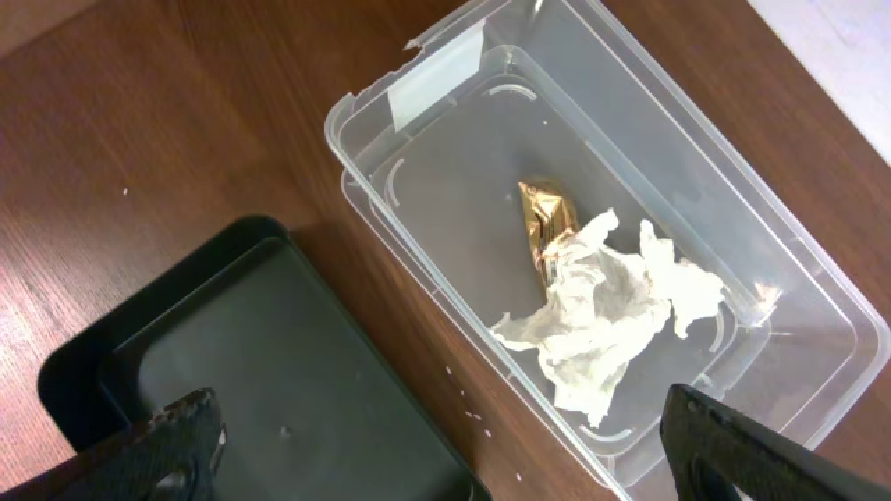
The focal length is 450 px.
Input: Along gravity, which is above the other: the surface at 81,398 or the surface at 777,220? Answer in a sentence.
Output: The surface at 777,220 is higher.
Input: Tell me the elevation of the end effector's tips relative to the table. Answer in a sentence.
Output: I'd estimate 254mm.
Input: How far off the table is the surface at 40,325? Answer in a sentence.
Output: It's 0mm up.
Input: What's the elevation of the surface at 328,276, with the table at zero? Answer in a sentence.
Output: It's 0mm up.
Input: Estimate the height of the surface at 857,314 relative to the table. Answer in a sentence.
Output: Its height is 98mm.
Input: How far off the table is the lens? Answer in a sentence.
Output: The camera is at 353mm.
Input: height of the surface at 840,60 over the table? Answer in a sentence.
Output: Its height is 30mm.
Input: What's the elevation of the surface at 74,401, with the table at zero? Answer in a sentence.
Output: It's 23mm up.
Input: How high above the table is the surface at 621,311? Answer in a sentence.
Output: Its height is 46mm.
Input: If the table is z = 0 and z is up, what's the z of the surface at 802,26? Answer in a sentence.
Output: It's 25mm up.
